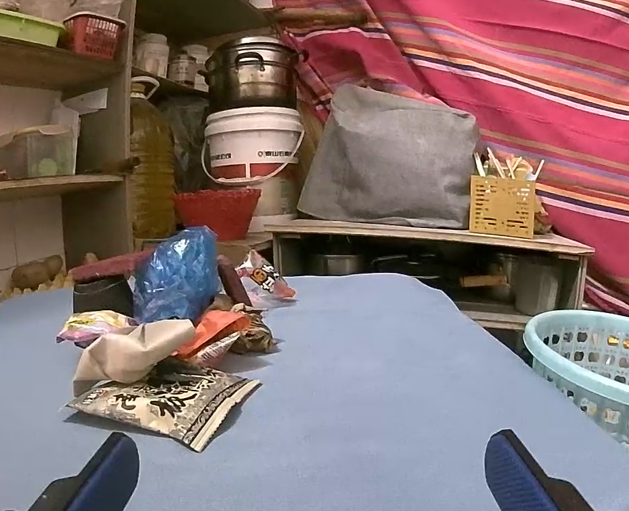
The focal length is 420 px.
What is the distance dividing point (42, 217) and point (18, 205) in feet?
0.302

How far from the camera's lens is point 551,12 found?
1012mm

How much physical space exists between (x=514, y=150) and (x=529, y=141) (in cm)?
5.7

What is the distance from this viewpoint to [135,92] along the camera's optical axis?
1.111m

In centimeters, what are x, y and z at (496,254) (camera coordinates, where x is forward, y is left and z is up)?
(105.2, -48.4, 1.4)

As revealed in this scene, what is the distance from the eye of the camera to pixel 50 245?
1.014 meters

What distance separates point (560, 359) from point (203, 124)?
51.75 inches

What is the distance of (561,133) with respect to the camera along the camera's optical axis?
42.44 inches

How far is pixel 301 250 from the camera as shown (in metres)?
1.114

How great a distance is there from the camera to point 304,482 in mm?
195

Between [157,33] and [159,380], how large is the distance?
1.394 meters

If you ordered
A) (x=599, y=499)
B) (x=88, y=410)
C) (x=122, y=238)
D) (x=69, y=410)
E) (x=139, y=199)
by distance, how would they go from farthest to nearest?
(x=139, y=199) → (x=122, y=238) → (x=69, y=410) → (x=88, y=410) → (x=599, y=499)

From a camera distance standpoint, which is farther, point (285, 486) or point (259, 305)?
point (259, 305)

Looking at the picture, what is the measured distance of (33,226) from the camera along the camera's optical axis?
0.952m

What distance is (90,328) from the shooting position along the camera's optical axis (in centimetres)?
32.5

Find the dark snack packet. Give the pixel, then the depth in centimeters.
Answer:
[165,403], 23.9 centimeters

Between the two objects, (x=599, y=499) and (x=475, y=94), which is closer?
(x=599, y=499)

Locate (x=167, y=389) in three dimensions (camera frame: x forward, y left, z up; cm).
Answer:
(26.5, 10.1, -9.0)
